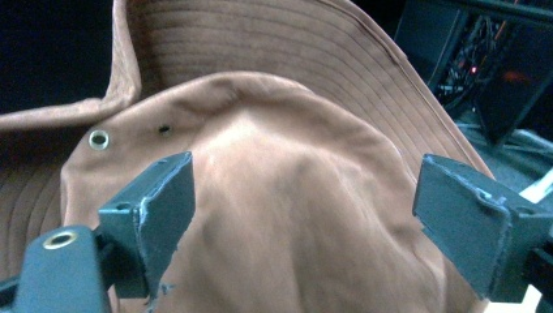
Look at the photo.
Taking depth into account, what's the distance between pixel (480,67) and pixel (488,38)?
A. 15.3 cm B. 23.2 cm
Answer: A
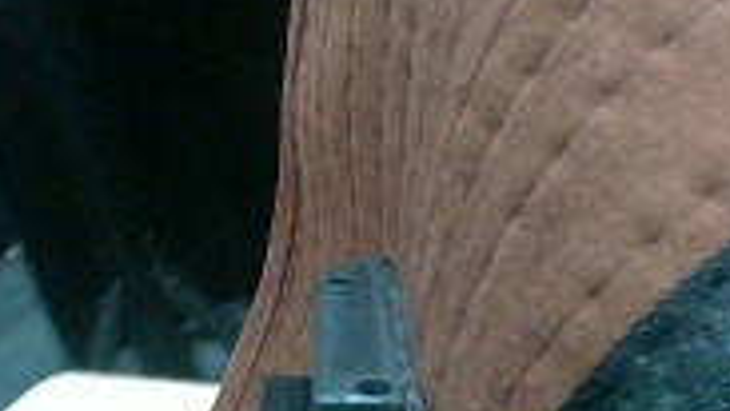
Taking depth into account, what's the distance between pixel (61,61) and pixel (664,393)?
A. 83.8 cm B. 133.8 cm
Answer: B
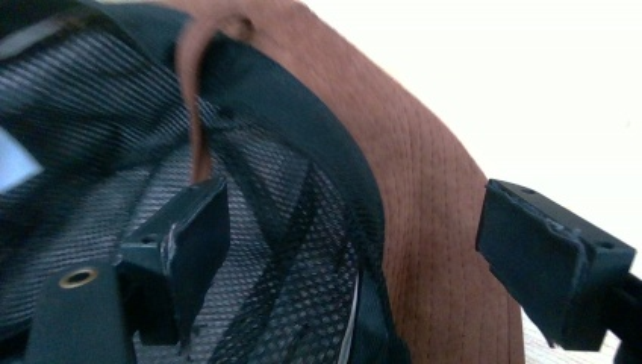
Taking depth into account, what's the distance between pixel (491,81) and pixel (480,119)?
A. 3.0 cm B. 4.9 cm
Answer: A
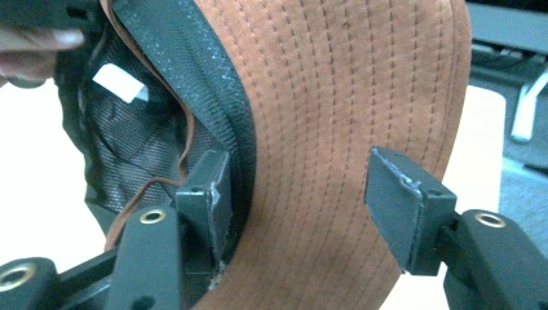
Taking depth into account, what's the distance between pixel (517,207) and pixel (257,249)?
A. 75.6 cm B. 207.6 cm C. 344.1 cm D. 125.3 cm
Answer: D
